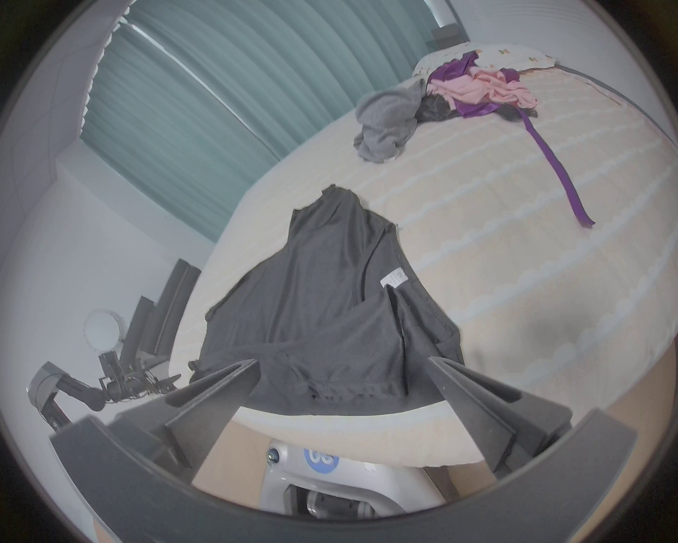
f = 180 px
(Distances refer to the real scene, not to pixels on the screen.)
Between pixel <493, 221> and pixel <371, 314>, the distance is 186mm.
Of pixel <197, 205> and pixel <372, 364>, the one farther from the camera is pixel <197, 205>.
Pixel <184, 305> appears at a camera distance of 1751mm.
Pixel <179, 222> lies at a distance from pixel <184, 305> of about 1228mm.
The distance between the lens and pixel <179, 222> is 2058mm.
